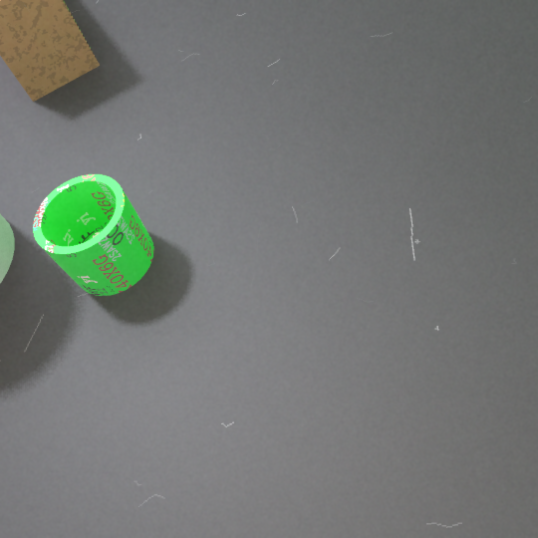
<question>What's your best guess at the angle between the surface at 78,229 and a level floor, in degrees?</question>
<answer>roughly 88 degrees</answer>
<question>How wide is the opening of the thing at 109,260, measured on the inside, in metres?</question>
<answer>roughly 0.034 m</answer>
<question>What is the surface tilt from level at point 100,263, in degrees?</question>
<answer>roughly 88 degrees</answer>
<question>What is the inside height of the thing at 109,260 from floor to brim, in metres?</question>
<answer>roughly 0.031 m</answer>
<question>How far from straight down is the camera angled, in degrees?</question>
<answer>roughly 36 degrees</answer>
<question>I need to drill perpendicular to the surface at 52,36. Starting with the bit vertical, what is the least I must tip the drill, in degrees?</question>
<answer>roughly 90 degrees</answer>
